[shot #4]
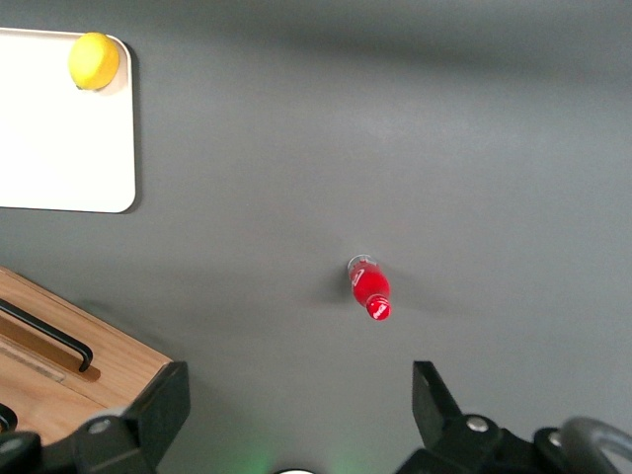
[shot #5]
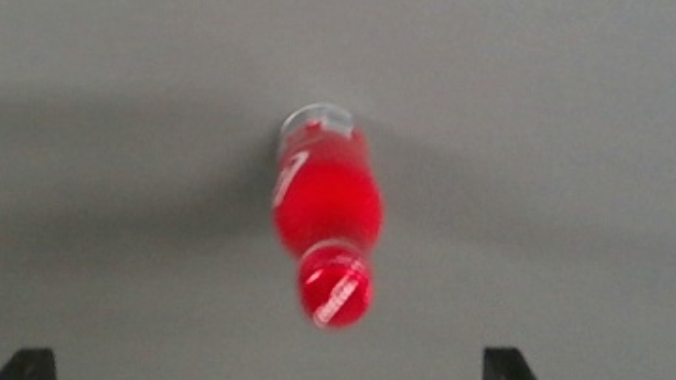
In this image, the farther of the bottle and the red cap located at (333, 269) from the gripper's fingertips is the bottle.
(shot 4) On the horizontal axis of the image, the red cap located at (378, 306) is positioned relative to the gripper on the right.
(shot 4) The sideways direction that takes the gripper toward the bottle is right.
